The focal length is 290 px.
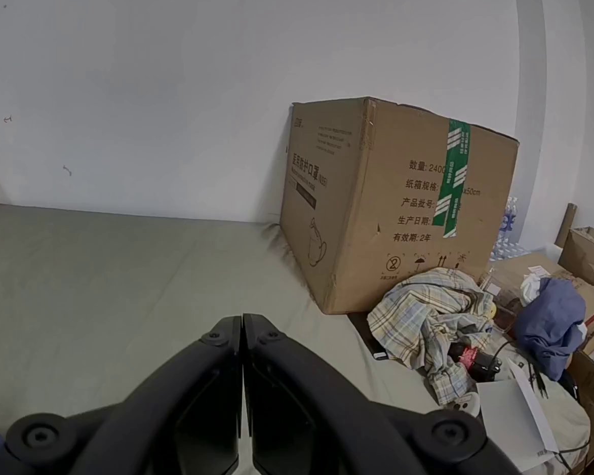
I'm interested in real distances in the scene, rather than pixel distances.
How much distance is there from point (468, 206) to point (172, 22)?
114.4 centimetres

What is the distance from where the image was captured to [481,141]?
23.86 inches

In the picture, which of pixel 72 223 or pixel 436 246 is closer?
pixel 436 246

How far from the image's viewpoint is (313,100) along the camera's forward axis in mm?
1048

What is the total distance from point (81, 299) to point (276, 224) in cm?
80.3

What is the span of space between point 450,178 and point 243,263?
0.604 metres

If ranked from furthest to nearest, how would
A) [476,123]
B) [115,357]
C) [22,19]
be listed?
[476,123], [22,19], [115,357]

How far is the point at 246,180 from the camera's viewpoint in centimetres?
111.6

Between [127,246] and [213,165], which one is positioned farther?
[213,165]

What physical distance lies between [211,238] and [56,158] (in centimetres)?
75.2

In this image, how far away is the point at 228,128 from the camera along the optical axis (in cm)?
101.1

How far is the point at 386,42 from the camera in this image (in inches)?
39.96

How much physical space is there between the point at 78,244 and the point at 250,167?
69.6 cm

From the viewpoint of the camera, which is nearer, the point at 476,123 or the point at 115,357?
the point at 115,357

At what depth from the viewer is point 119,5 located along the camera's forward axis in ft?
2.250

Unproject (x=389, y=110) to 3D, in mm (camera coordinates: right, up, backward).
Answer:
(191, 242, -517)

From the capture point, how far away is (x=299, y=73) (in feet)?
3.249

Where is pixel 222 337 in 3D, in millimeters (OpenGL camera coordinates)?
(-24, -34, -90)

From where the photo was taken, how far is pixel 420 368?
542 mm

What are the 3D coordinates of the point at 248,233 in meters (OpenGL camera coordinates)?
(-0.177, 0.015, -1.057)

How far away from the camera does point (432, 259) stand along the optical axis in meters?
0.697

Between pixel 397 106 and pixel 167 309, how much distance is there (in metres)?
0.648

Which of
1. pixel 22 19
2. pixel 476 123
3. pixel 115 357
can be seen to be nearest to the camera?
pixel 115 357
